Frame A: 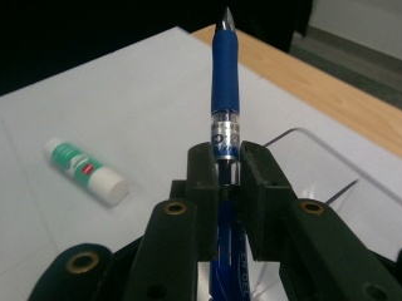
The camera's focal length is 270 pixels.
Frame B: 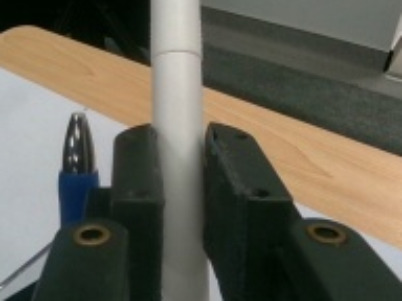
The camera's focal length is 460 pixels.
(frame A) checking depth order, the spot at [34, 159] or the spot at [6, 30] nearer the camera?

The spot at [34, 159], it seems.

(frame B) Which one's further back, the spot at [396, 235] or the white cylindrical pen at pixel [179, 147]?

The spot at [396, 235].

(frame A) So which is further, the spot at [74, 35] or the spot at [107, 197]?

Farther: the spot at [74, 35]

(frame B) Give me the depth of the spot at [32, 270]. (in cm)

Roughly 24 cm.

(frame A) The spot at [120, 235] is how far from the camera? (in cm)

Approximately 23 cm.

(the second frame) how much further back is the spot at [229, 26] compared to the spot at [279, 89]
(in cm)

by 29 cm

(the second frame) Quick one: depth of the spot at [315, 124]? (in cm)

Depth: 136 cm.

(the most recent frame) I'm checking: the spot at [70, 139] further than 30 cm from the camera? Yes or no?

No.

